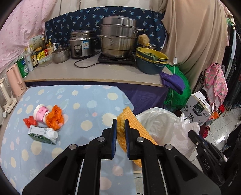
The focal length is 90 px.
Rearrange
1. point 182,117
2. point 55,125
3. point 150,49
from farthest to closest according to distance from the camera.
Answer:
point 150,49 > point 55,125 > point 182,117

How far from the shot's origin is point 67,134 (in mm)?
277

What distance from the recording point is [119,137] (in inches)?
4.57

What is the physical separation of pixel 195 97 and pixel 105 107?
0.74 metres

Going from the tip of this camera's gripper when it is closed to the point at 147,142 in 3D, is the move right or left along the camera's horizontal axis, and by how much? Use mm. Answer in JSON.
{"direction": "right", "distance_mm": 23}

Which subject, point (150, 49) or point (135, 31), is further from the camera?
point (150, 49)

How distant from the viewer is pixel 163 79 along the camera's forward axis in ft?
1.74

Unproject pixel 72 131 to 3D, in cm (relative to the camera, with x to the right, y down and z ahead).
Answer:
(-17.7, 12.5, 29.1)

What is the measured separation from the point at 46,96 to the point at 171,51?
112.2 centimetres

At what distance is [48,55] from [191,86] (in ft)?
5.43

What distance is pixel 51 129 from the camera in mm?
234

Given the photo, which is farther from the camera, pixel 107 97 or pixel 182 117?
pixel 107 97

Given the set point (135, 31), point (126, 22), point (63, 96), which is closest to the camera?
point (63, 96)

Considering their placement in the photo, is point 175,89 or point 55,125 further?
point 175,89

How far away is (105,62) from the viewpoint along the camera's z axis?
0.66 meters

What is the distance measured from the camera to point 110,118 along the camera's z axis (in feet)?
1.17

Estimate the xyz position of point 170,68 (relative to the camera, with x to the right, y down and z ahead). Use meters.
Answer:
(0.503, -0.296, 0.808)

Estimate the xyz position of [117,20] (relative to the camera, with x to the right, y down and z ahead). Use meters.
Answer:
(-0.020, -0.500, 0.446)

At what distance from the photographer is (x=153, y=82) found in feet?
1.73

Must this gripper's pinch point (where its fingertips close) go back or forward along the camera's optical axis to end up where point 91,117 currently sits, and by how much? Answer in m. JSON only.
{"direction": "forward", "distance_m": 0.214}

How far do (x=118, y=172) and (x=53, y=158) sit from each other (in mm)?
221

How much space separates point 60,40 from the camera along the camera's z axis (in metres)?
0.80

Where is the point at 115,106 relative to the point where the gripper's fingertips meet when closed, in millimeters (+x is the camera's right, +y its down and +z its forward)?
(-25, 7, 277)

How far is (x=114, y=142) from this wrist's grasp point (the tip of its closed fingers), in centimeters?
5.8

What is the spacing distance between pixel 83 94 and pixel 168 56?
900 millimetres

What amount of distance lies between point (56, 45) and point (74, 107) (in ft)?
3.23

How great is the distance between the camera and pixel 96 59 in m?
0.72
